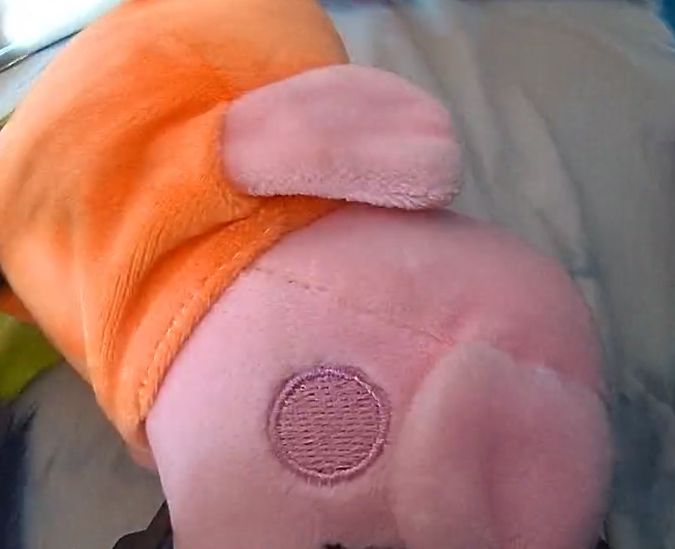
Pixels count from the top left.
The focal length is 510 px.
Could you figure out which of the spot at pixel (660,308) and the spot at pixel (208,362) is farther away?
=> the spot at pixel (660,308)
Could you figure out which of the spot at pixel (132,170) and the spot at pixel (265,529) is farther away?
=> the spot at pixel (132,170)
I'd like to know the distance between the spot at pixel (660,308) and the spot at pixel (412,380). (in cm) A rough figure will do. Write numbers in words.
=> thirteen centimetres
